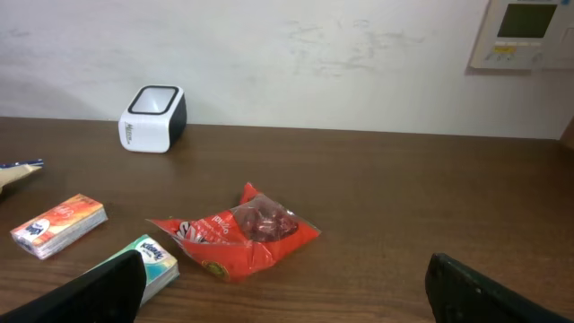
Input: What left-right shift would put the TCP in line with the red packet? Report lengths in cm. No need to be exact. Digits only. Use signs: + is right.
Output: -4
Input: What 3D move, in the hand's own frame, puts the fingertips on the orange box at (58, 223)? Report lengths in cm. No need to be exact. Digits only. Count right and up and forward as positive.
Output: -25, -12, 18
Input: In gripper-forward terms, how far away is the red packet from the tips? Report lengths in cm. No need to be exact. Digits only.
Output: 17
